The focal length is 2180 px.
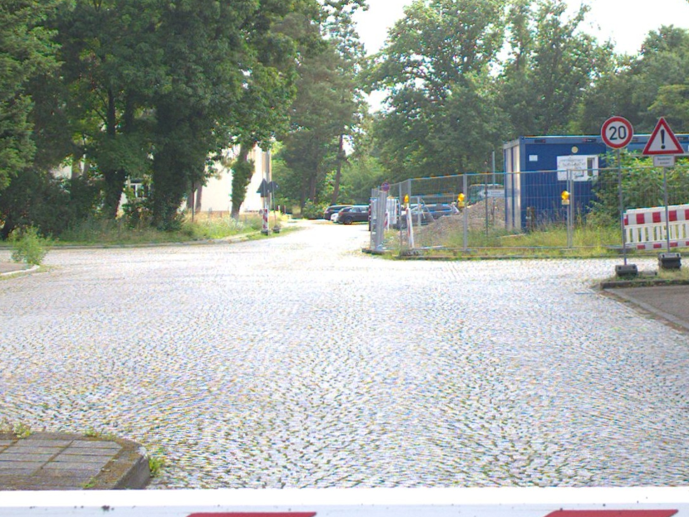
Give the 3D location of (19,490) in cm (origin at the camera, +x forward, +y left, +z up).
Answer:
(1023, 152, -107)

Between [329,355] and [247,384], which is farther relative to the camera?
[329,355]

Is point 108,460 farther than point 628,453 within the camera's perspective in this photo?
No

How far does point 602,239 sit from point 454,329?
2725 centimetres

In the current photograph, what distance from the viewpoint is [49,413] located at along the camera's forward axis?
1544cm

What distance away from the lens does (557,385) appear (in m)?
18.8

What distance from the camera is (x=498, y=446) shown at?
14097 millimetres

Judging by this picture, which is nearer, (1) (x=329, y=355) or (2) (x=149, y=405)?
(2) (x=149, y=405)

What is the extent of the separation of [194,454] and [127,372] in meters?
6.12

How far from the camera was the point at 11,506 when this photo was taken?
9700mm

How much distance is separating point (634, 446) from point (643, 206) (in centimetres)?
4183

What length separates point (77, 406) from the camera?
1592 centimetres

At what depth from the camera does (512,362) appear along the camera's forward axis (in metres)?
21.1

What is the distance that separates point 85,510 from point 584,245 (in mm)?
42233

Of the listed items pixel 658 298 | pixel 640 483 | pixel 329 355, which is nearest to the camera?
pixel 640 483

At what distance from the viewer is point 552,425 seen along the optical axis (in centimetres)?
1552

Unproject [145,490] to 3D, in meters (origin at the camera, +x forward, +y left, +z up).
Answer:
(10.81, 0.99, -1.14)

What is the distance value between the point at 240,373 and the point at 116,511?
31.0ft

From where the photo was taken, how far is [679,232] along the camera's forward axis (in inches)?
1974

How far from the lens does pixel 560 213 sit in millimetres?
57502

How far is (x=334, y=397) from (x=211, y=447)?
3.71 m

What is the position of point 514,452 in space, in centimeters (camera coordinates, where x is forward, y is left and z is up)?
(1370, -107, -121)

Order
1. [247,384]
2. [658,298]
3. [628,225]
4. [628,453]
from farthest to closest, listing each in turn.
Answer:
1. [628,225]
2. [658,298]
3. [247,384]
4. [628,453]
